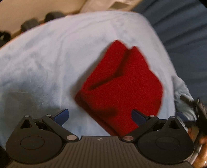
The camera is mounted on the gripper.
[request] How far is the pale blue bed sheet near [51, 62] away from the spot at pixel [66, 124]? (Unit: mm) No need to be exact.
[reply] 146 millimeters
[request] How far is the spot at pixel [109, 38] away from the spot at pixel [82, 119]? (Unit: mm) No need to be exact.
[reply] 313 millimeters
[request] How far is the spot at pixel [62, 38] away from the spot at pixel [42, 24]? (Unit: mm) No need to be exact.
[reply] 85 millimeters
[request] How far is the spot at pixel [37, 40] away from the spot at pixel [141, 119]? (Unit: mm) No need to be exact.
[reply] 282 millimeters
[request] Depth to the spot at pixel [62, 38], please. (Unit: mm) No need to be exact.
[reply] 231 millimeters
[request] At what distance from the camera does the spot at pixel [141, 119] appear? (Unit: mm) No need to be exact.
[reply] 105 millimeters
